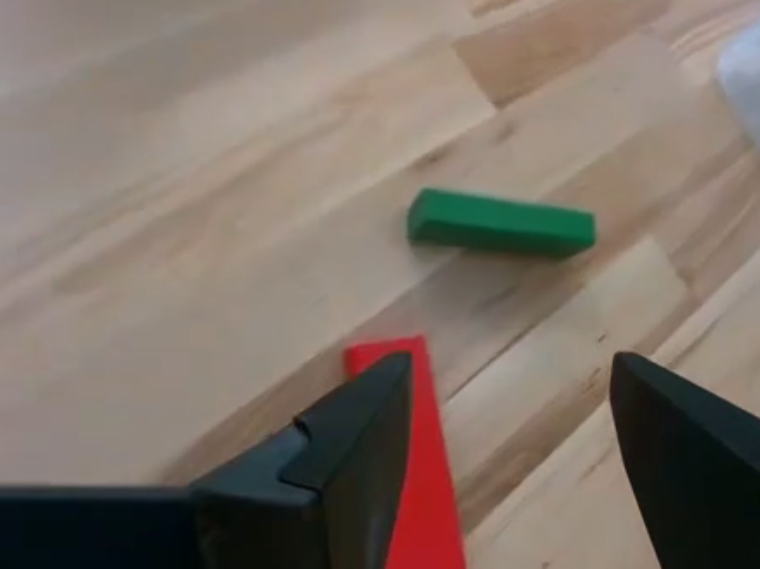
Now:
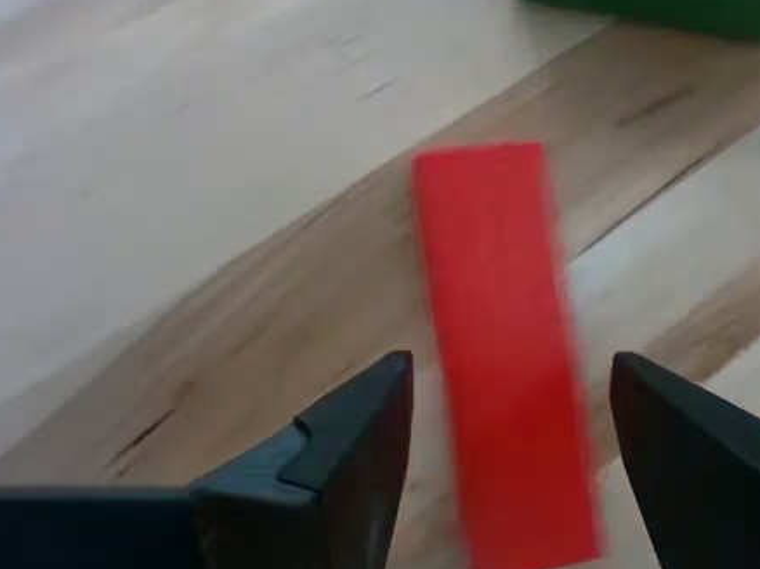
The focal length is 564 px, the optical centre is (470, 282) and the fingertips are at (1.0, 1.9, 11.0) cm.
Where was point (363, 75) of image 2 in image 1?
[311, 292]
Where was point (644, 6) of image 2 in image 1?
[482, 246]
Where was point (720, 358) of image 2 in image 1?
[533, 463]
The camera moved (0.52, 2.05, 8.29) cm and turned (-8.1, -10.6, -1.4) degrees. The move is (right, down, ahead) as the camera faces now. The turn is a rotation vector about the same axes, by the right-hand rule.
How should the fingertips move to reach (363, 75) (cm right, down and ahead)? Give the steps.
In image 1: (311, 292)
Lens distortion: small
With the camera's turn undone = (311, 292) rotated by (8.1, 10.6, 1.4) degrees = (419, 210)
Disparity in y = 210 − 75 = 135 px
Pixels from centre = 210 − 282 = -72 px
Depth = (focal length × move down − pixels from centre × move ahead) / disparity = (564 × 2.05 − (-72) × 8.29) / 135 = (1156.2 − (-596.88)) / 135 = 1753.08 / 135 = 13.0 cm
Right of the camera = (x − centre x) × depth / focal length = (363 − 470) × 13.0 / 564 = -2.5 cm
Down from the camera = (y − centre y) × depth / focal length = (75 − 282) × 13.0 / 564 = -4.8 cm
From the fingertips = (right, down, depth) − fingertips = (-2.5, -4.8, 13.0) − (1.0, 1.9, 11.0) = (-3.5, -6.7, 2.0) cm
Between the fingers? no
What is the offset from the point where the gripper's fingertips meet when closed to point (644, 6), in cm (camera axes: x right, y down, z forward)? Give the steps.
In image 1: (482, 246)
Lens distortion: small
With the camera's turn undone = (482, 246) rotated by (8.1, 10.6, 1.4) degrees = (591, 164)
Disparity in y = 164 − 6 = 158 px
Pixels from centre = 164 − 282 = -118 px
Depth = (focal length × move down − pixels from centre × move ahead) / disparity = (564 × 2.05 − (-118) × 8.29) / 158 = (1156.2 − (-978.22)) / 158 = 2134.42 / 158 = 13.5 cm
Right of the camera = (x − centre x) × depth / focal length = (644 − 470) × 13.5 / 564 = 4.2 cm
Down from the camera = (y − centre y) × depth / focal length = (6 − 282) × 13.5 / 564 = -6.6 cm
From the fingertips = (right, down, depth) − fingertips = (4.2, -6.6, 13.5) − (1.0, 1.9, 11.0) = (3.2, -8.5, 2.5) cm
Between the fingers? no
